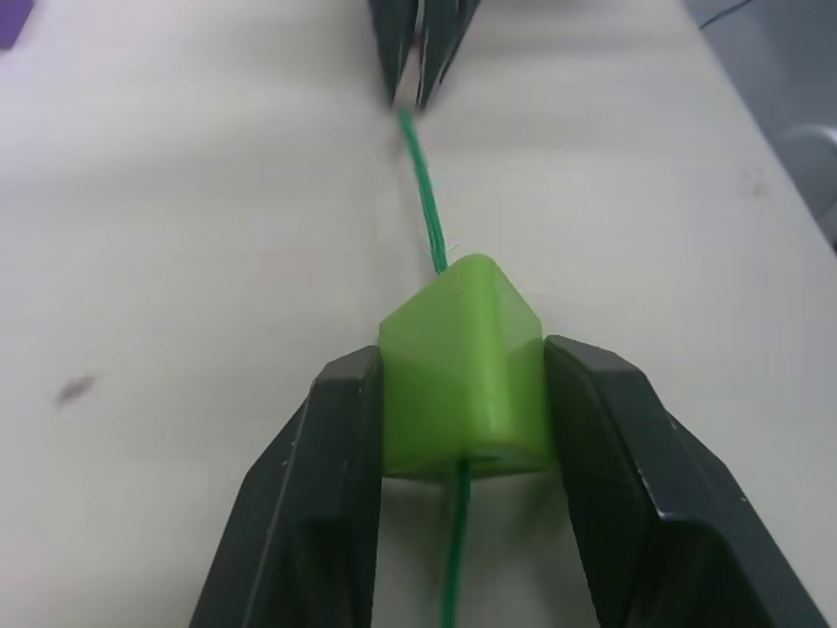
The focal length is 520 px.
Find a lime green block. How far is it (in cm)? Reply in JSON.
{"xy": [462, 369], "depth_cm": 7.9}
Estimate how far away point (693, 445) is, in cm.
6.4
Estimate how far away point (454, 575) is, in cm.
8.4
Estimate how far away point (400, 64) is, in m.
0.130
